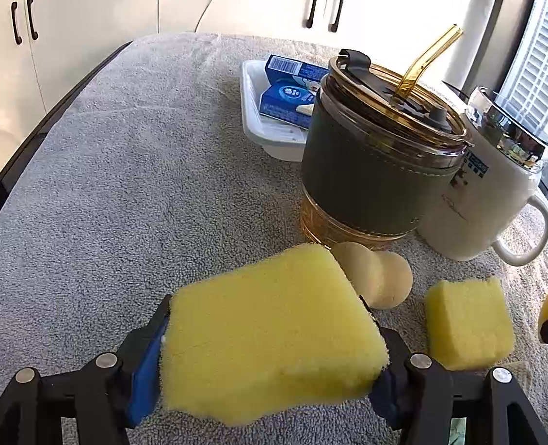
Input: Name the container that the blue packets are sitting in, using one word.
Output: Tray
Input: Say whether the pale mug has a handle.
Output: Yes, the pale mug has a handle.
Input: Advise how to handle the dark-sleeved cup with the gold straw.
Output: Grip it around the sleeve and keep it upright, so that nothing spills and the straw isn't knocked.
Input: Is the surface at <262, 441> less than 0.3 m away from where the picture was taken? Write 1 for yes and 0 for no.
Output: 1
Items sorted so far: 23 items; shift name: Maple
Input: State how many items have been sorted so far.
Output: So far, 23 items have been sorted.
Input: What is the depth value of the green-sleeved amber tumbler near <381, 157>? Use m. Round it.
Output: 0.12 m
